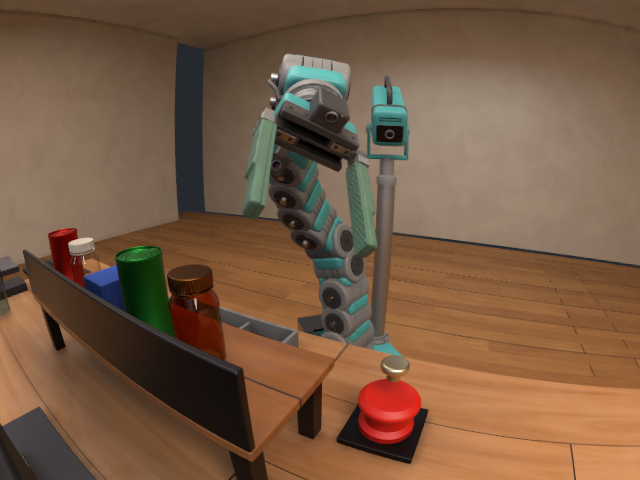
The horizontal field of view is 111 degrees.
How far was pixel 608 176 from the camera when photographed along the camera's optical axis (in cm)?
306.3

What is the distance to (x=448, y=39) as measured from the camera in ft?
11.87

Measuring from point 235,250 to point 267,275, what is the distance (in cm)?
91.1

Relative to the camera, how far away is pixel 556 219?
353.7cm

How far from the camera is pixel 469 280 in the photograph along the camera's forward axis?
9.286ft

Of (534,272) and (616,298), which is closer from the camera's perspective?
(616,298)

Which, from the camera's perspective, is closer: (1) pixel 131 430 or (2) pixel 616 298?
(1) pixel 131 430

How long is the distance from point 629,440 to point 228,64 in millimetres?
6387

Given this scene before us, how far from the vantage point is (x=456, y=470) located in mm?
284

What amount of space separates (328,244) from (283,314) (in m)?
1.58

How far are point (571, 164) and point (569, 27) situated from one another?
186.2 cm

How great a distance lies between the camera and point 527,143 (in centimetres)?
351.3

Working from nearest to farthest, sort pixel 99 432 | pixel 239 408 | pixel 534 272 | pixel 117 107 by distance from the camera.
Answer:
pixel 239 408 < pixel 99 432 < pixel 534 272 < pixel 117 107

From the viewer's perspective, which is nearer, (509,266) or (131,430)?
(131,430)

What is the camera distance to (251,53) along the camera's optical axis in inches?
195.87

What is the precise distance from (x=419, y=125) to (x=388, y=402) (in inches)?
170.52

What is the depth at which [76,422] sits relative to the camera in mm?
311

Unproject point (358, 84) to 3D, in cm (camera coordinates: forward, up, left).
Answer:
(433.8, 220.9, -54.7)

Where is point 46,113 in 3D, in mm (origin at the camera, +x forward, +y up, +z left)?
(2973, 1601, 3462)

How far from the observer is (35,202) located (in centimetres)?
306.8

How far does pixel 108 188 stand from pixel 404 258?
410.8 centimetres

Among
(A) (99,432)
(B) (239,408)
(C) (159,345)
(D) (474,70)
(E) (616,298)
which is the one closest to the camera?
(B) (239,408)

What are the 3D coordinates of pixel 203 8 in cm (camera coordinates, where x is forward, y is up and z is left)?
(359.7, 318.8, 160.5)
